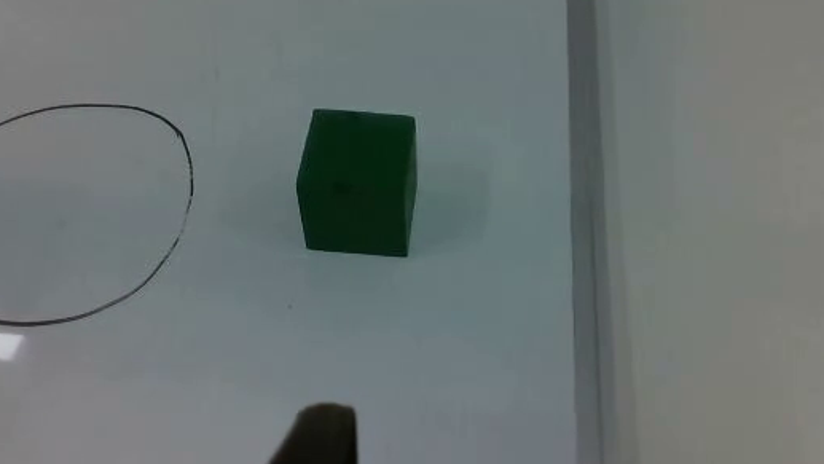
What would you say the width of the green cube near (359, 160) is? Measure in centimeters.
5
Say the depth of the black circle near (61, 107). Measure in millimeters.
550
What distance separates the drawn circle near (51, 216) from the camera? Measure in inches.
20
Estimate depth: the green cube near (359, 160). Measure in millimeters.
441
